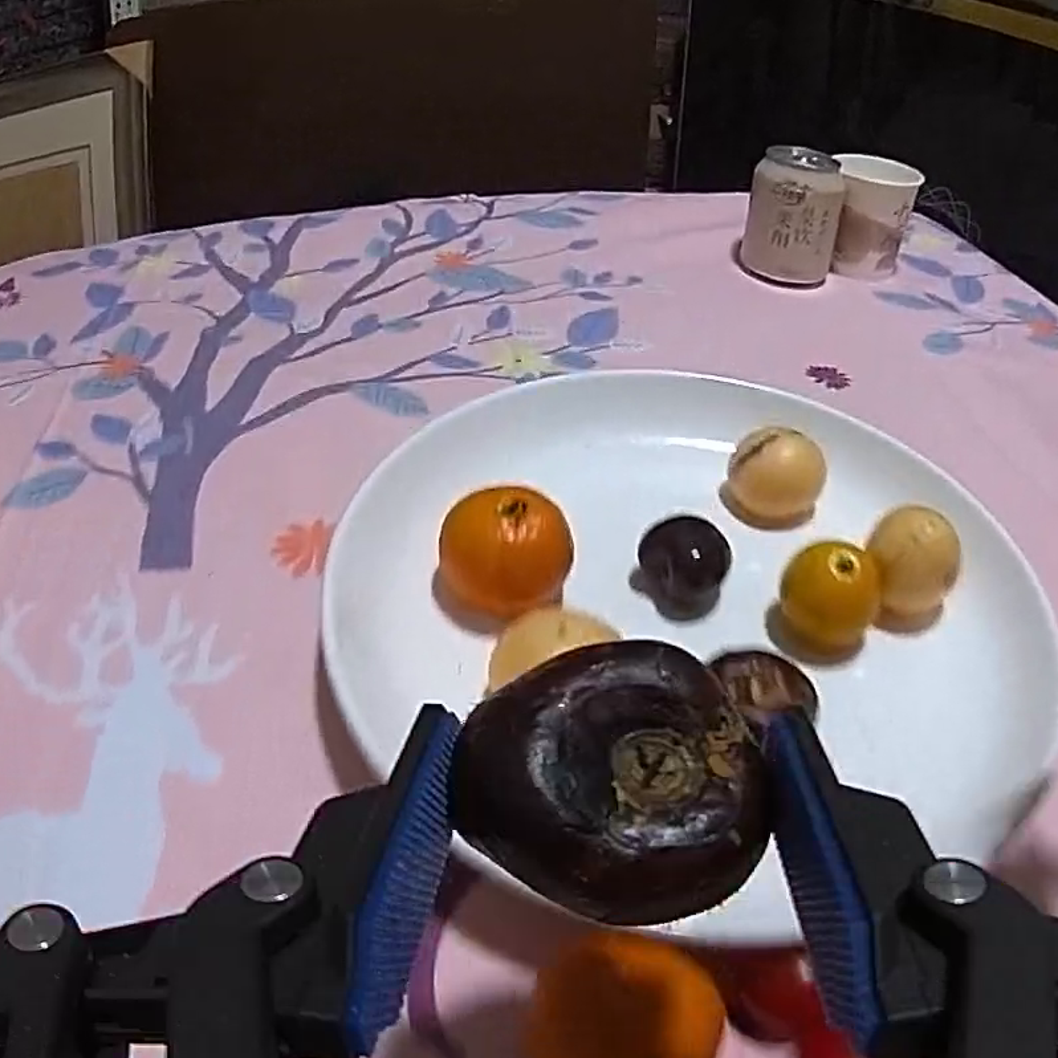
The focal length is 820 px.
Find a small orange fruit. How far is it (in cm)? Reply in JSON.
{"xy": [507, 553], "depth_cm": 26.3}
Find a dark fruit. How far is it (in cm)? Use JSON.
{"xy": [610, 774], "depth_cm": 10.8}
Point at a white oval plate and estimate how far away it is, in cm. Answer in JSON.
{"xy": [949, 720], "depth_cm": 26.5}
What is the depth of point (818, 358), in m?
0.474
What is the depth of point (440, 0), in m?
1.071
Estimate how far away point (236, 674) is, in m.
0.259
